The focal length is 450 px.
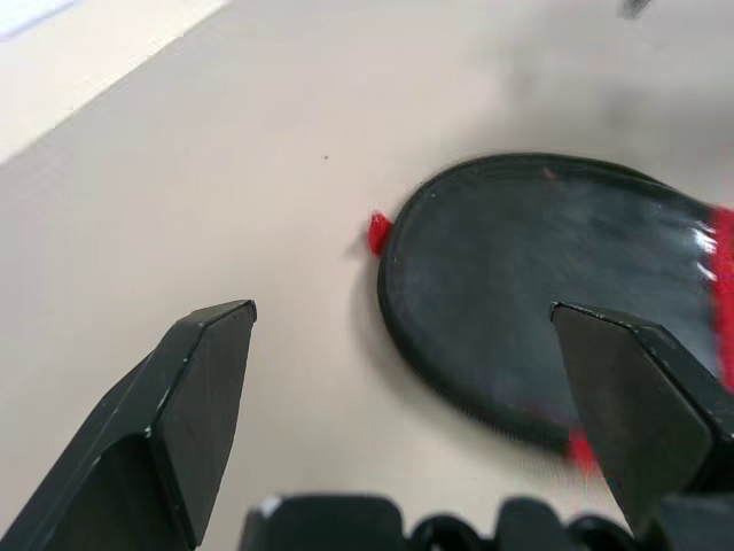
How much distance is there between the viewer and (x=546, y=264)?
0.779 feet

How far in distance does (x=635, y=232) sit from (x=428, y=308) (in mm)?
119

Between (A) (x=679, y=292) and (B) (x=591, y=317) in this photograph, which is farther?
(A) (x=679, y=292)

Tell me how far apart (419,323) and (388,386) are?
0.110ft

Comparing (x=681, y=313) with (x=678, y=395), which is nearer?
(x=678, y=395)

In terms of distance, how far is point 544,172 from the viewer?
10.46 inches

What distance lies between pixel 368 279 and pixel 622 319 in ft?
0.551

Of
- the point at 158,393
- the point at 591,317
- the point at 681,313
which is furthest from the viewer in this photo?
the point at 681,313

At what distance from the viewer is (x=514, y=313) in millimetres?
220

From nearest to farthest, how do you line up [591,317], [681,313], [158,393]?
[158,393] < [591,317] < [681,313]

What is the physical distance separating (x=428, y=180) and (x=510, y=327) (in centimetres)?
10.6

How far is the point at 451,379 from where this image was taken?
0.197 metres

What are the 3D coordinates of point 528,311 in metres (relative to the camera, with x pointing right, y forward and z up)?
(0.078, 0.220, -0.017)

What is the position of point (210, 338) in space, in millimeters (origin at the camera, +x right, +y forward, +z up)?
(-26, 76, -10)

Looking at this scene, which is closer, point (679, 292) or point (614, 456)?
point (614, 456)

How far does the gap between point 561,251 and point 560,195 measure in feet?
0.125

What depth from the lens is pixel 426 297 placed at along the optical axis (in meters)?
0.227

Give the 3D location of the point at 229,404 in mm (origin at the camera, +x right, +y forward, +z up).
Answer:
(-25, 83, -24)

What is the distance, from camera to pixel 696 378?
66 millimetres

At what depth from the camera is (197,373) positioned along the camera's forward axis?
70 millimetres

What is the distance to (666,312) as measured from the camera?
20.7cm

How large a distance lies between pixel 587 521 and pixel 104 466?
0.061 m

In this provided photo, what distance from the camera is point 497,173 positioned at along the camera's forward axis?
0.270 m
